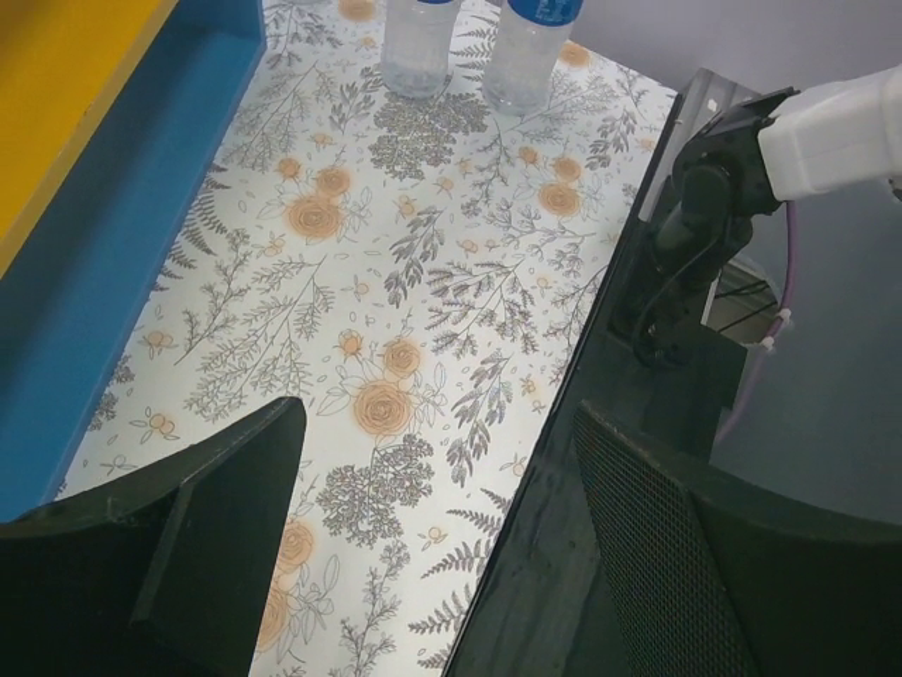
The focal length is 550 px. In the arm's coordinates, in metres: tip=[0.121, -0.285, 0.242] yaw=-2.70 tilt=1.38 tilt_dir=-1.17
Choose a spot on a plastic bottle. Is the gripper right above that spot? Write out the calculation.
Plastic bottle: pixel (533, 31)
Spot straight below the gripper: (368, 544)
Gap right in the image ≈ 0.107 m
Gap up in the image ≈ 0.405 m
Image right, in the arm's axes = (cos(yaw), sin(yaw)) = (cos(-2.70), sin(-2.70)) = (-0.904, -0.427)
Image up, in the arm's axes = (-sin(yaw), cos(yaw)) = (0.427, -0.904)
Move = gap right · image right + gap up · image up = 0.107 · (-0.904, -0.427) + 0.405 · (0.427, -0.904) = (0.076, -0.412) m
Goal = tip + move = (0.121, -0.285) + (0.076, -0.412) = (0.197, -0.697) m
Distance to move = √(0.076² + (-0.412)²) = 0.419 m
Lined up (within 0.02 m)? 0.419 ≥ 0.02, so no
